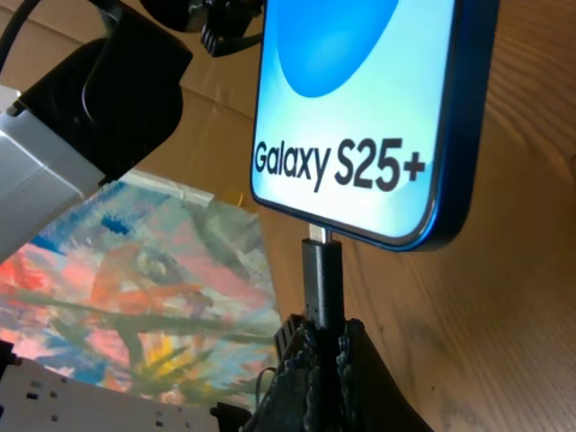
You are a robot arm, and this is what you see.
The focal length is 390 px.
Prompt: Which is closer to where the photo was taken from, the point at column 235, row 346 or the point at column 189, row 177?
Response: The point at column 189, row 177.

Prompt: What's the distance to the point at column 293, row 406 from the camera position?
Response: 2.5in.

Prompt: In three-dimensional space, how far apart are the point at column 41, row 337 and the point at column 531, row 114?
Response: 48.4in.

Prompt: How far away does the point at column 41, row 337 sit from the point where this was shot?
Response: 42.9in.

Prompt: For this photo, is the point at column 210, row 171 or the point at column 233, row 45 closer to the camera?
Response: The point at column 233, row 45.

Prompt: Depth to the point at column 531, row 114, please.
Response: 14.0in.

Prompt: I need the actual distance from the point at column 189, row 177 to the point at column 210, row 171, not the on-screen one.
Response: 1.9in.

